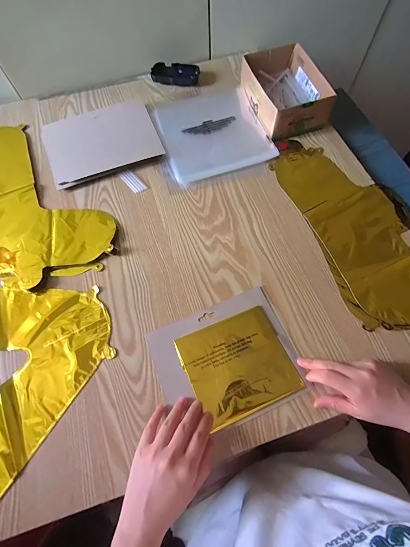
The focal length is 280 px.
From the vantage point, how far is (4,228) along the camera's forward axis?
0.518 m

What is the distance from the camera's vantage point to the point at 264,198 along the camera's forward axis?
0.530 m

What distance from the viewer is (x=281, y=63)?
24.51 inches

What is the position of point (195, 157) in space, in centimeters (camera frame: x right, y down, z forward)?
(-1.8, -23.4, 57.0)

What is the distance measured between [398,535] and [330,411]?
0.484 feet

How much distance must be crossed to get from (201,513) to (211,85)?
0.858m

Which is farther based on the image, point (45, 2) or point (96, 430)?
point (45, 2)

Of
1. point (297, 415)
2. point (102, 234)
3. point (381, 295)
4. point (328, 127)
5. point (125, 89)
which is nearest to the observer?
point (297, 415)

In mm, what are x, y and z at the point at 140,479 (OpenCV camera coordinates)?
(-72, 230, 314)

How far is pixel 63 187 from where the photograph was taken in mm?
548

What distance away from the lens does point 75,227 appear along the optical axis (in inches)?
20.17

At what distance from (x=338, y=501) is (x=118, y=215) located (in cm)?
51.9

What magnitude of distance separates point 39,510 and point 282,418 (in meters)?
0.325

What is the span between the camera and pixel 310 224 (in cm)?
50.0

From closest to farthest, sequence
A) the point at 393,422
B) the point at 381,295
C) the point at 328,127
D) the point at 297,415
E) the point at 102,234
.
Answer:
the point at 393,422 < the point at 297,415 < the point at 381,295 < the point at 102,234 < the point at 328,127

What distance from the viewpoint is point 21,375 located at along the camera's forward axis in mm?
413

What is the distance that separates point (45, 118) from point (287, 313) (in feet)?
2.187

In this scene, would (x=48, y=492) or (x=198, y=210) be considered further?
(x=198, y=210)

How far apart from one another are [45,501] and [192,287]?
33.6 cm

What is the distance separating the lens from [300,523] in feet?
0.959

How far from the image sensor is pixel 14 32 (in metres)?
0.569

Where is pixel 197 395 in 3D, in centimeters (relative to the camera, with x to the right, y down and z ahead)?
(-1.0, 16.9, 39.1)
